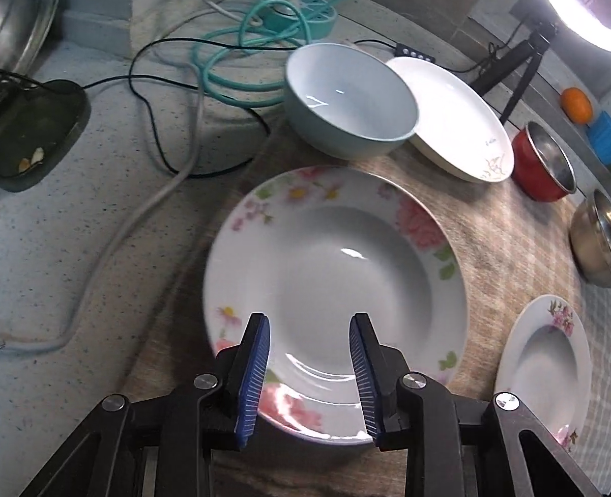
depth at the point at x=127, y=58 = 26.9cm.
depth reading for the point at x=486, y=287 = 25.3cm.
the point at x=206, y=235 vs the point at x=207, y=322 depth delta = 4.6cm.
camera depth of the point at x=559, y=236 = 32.1cm.
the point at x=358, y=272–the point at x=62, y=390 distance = 24.1cm.
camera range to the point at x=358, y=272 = 22.2cm.
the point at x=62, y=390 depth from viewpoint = 15.9cm.
